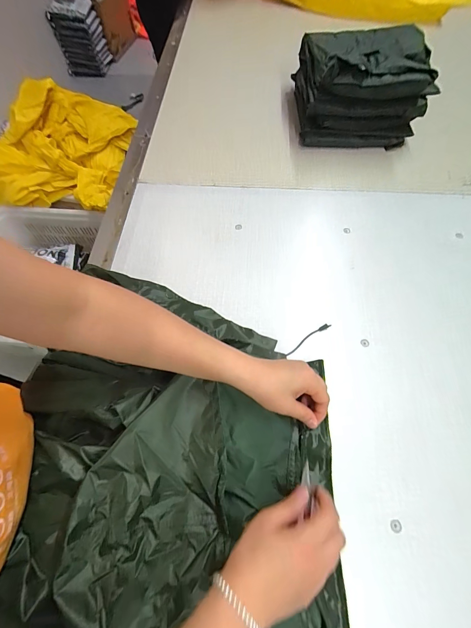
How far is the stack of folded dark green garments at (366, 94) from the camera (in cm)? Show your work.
Edges: (294, 91), (440, 91)
Real size ≈ 35.1 cm
Size in the image = 440 − 294 = 146 px
Focal length ≈ 290 px
Depth = focal length × real size ÷ size in the image = 290 × 35.1 ÷ 146 = 69.7 cm
